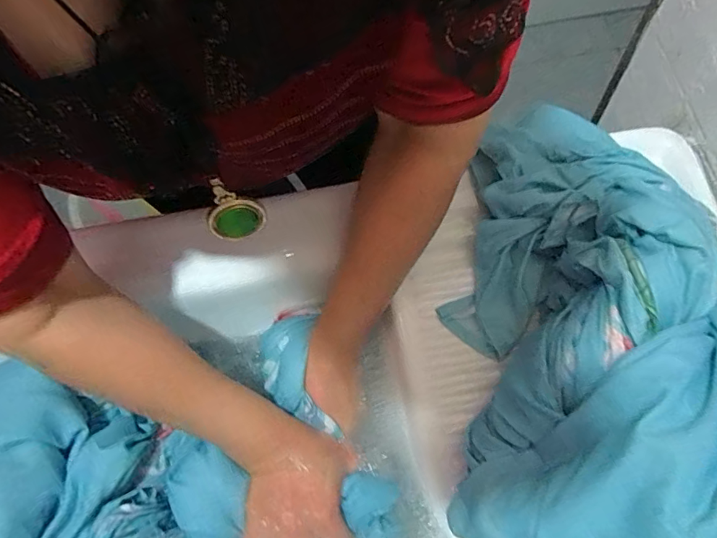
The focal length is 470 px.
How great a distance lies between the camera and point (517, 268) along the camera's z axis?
40.2 centimetres

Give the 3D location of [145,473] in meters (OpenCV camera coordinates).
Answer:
(-0.198, 0.193, 0.439)

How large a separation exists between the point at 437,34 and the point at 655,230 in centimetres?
20.4

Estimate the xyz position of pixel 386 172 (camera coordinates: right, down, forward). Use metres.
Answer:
(0.022, -0.068, 0.346)

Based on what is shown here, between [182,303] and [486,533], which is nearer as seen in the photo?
[486,533]

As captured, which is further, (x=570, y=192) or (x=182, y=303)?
(x=182, y=303)

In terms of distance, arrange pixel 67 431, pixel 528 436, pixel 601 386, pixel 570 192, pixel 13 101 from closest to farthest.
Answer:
pixel 13 101
pixel 601 386
pixel 528 436
pixel 570 192
pixel 67 431

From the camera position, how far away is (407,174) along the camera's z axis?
331mm

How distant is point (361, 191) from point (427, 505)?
0.273 meters

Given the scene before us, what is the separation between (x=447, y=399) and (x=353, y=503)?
12.0 centimetres

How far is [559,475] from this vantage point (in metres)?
0.290

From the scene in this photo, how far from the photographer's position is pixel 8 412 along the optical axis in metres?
0.395

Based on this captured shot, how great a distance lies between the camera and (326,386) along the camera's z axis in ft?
1.416

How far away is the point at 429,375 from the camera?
414mm

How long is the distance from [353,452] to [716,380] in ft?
0.954

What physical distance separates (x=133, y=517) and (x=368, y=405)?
8.80 inches

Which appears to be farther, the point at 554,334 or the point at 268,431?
the point at 268,431

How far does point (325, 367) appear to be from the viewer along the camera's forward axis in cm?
43.1

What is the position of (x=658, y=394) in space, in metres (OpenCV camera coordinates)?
(0.177, 0.074, 0.259)

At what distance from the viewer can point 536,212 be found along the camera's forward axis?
38.0 centimetres

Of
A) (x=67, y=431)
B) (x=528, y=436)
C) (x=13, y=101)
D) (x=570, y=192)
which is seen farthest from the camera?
(x=67, y=431)

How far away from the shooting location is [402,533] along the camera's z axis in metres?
0.383

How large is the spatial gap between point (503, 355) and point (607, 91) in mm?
352
